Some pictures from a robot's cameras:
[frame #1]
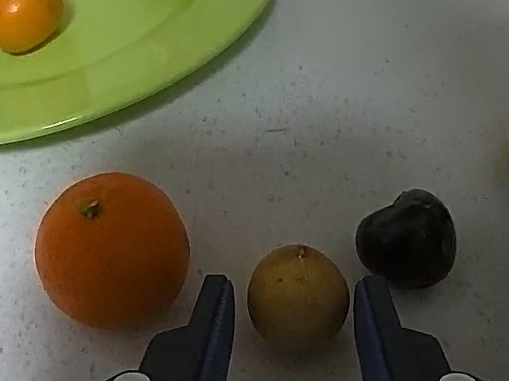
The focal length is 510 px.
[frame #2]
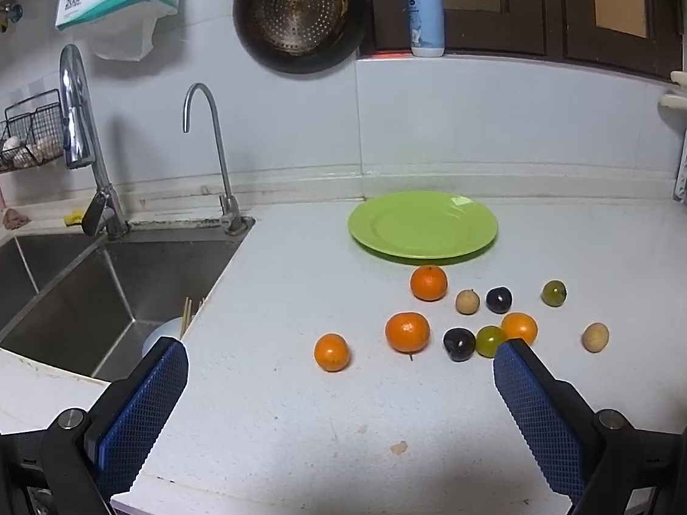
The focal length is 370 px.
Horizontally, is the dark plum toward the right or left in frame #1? right
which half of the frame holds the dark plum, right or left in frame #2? right
